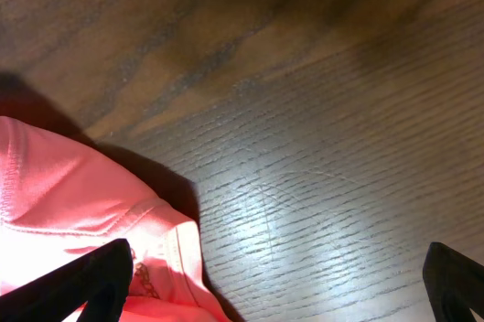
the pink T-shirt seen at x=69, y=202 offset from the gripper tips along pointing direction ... 4.5 centimeters
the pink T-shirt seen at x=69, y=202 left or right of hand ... left
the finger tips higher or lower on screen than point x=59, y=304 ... higher
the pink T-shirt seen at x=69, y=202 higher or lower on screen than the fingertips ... higher
